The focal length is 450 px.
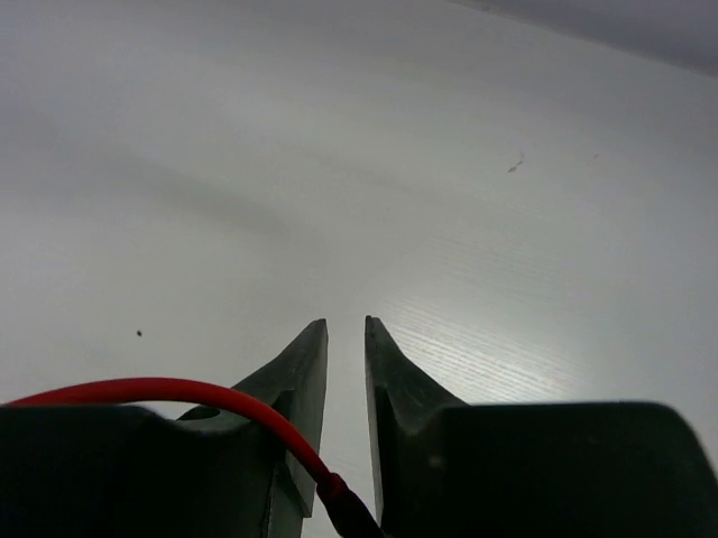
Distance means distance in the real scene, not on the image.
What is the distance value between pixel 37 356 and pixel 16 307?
0.152ft

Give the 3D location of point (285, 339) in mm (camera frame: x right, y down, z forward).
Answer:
(-57, 50, 335)

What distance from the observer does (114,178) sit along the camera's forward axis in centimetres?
38.4

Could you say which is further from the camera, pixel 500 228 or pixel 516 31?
pixel 516 31

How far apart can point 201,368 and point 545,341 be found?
261 mm

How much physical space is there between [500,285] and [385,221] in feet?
0.35

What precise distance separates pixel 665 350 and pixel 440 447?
38.6 centimetres

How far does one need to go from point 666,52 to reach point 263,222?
45.4 centimetres

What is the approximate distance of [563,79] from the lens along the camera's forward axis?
443 mm

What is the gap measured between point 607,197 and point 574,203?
0.103 ft

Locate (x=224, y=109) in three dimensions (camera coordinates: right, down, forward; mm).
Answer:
(-128, -154, 416)

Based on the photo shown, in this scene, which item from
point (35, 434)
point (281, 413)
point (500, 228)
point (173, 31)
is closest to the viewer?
point (35, 434)

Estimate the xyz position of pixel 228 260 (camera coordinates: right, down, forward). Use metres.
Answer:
(-0.107, -0.009, 0.358)

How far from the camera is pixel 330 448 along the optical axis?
30.8 centimetres

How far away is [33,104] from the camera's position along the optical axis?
41.2cm

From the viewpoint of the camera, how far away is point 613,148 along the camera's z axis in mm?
411

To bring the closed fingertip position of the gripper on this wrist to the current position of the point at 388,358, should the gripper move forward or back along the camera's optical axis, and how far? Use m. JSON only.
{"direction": "back", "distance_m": 0.042}

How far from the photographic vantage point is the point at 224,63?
0.44 metres

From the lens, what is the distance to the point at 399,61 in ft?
1.46

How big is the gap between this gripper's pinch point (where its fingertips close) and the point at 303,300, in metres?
0.20

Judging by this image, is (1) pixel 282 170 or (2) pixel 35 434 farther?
(1) pixel 282 170

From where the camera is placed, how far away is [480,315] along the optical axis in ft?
1.14

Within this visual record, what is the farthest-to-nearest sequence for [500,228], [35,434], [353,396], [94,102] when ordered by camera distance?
[94,102], [500,228], [353,396], [35,434]

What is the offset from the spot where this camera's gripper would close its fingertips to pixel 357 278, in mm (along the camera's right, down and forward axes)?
(2, -14, 206)

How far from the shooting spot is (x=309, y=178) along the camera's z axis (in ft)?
1.28

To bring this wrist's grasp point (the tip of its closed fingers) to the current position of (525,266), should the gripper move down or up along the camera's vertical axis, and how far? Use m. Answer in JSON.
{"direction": "up", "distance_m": 0.024}

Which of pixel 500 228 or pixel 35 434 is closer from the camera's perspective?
pixel 35 434
